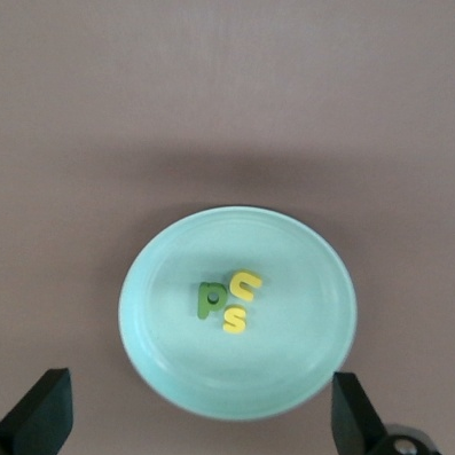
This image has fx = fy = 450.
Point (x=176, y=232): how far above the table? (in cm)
1.6 cm
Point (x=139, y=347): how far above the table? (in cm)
2.1 cm
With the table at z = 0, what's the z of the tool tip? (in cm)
22.2 cm
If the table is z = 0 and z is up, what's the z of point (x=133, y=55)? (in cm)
0.0 cm
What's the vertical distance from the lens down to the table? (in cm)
36.3 cm
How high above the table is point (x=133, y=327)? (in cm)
2.1 cm
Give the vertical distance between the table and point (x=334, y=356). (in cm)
2.2 cm
